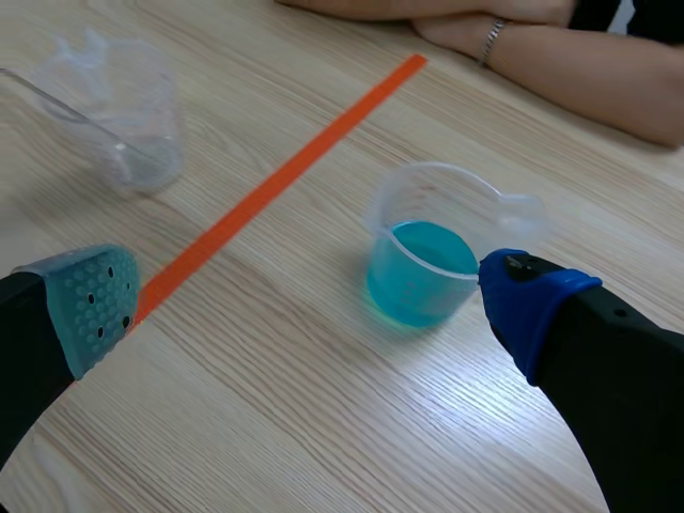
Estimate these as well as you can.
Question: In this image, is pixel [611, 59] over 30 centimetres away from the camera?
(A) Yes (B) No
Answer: A

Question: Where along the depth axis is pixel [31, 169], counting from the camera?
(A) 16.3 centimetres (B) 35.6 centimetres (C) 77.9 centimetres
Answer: B

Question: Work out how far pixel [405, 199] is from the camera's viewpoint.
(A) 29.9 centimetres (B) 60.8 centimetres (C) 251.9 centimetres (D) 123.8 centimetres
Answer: A

